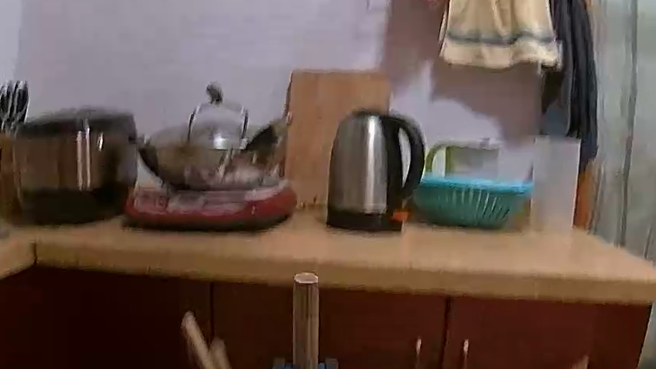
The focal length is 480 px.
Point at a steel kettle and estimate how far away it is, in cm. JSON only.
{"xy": [372, 180], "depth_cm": 86.9}
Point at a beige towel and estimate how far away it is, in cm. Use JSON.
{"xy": [498, 21], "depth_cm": 100.1}
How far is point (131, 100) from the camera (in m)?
1.266
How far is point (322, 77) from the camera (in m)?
1.161
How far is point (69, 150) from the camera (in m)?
0.862
